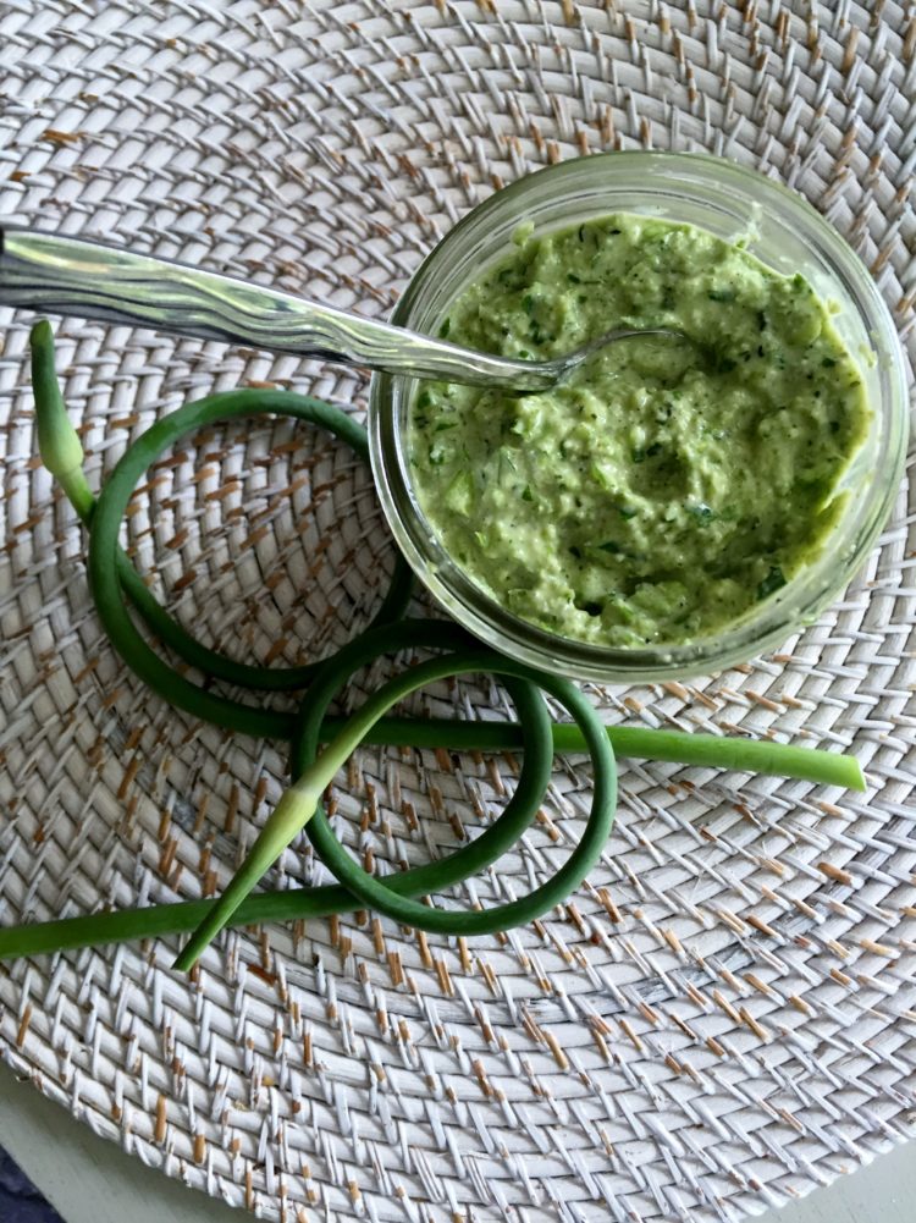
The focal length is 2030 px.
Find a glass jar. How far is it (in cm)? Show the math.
Position in the image: (770, 243)
Endpoints: (557, 670), (737, 166)
Size in the image = sqrt((737 - 557)**2 + (670 - 166)**2) = 535 px
Actual size ~ 9.3 cm
Depth = focal length * actual size / size in the image = 2030 * 9.3 / 535 = 35.3 cm
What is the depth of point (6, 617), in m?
0.39
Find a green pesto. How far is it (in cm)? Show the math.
Position in the image: (641, 434)
Endpoints: (442, 544), (832, 328)
Size in the image = sqrt((832 - 442)**2 + (544 - 328)**2) = 446 px
Actual size ~ 7.6 cm
Depth = focal length * actual size / size in the image = 2030 * 7.6 / 446 = 34.6 cm
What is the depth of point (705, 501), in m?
0.34
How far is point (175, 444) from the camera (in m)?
0.39
